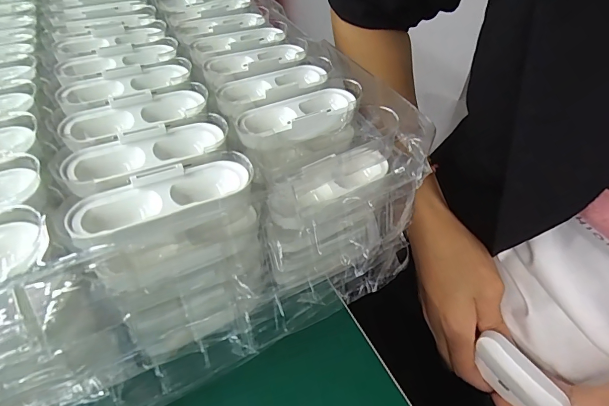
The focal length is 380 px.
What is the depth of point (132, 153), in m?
0.17
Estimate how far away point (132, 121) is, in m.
0.18
